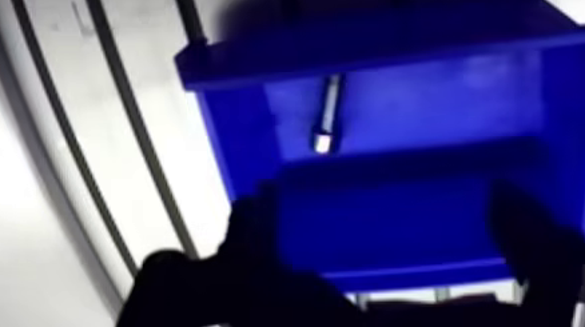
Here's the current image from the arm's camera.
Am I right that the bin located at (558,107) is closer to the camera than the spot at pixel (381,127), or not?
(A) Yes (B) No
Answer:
A
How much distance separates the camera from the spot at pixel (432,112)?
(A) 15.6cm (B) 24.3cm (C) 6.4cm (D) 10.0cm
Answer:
B
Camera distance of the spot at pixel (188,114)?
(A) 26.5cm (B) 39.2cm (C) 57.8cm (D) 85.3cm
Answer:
A
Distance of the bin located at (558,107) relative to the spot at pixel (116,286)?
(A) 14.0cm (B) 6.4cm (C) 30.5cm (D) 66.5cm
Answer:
C
